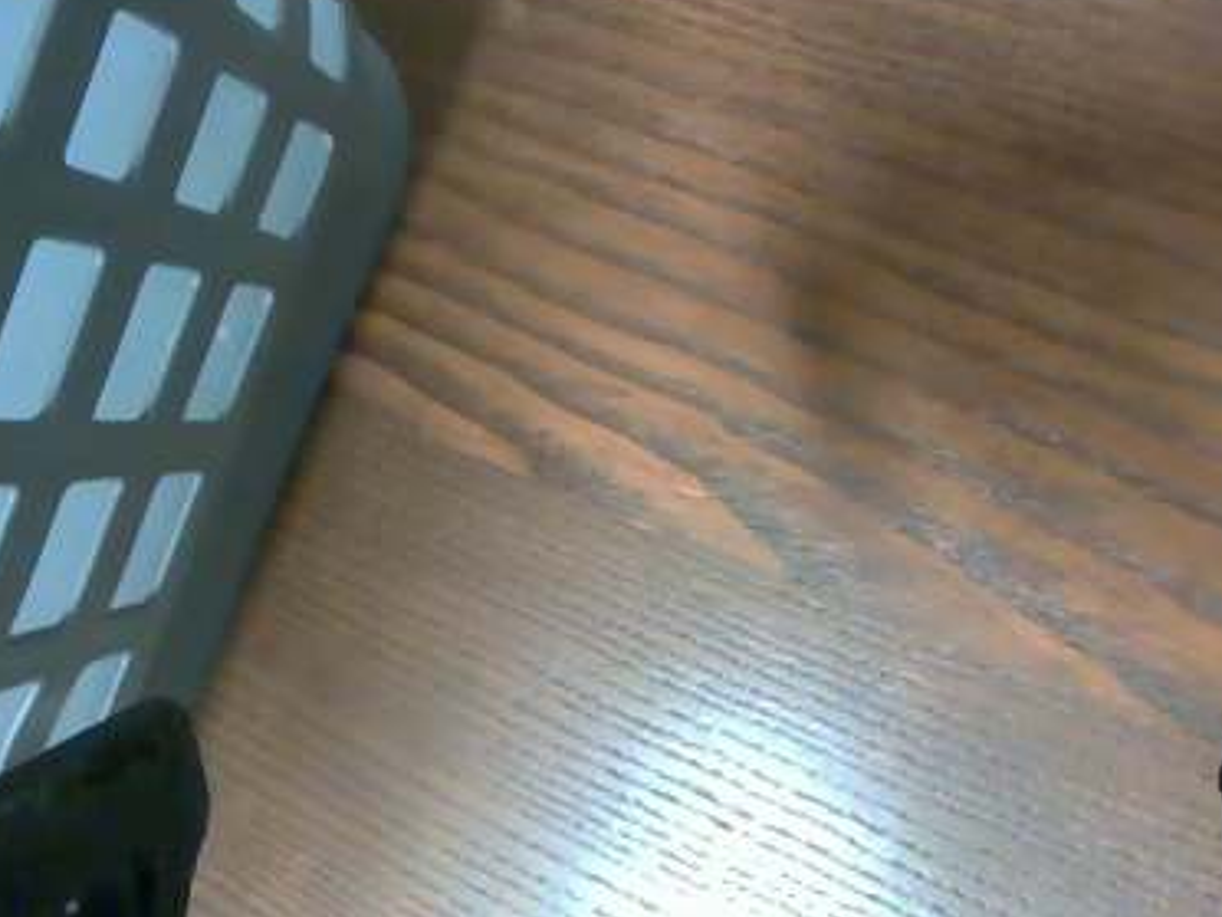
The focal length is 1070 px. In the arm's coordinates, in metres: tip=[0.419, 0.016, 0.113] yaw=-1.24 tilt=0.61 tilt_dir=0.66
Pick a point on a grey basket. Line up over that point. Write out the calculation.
Grey basket: at (27, 106)
Spot straight below the gripper: (834, 627)
Offset right in the picture ≈ -0.086 m
Offset up in the picture ≈ 0.071 m
Picture right, in the arm's axes = (cos(yaw), sin(yaw)) = (cos(-1.24), sin(-1.24)) = (0.325, -0.946)
Picture up, in the arm's axes = (-sin(yaw), cos(yaw)) = (0.946, 0.325)
Move = offset right * picture right + offset up * picture up = -0.086 * (0.325, -0.946) + 0.071 * (0.946, 0.325) = (0.039, 0.104) m
Target = tip + move = (0.419, 0.016) + (0.039, 0.104) = (0.458, 0.120) m
Length of the move = sqrt(0.039^2 + 0.104^2) = 0.111 m
Lined up to begin with (within 0.02 m)? 0.111 >= 0.02, so no
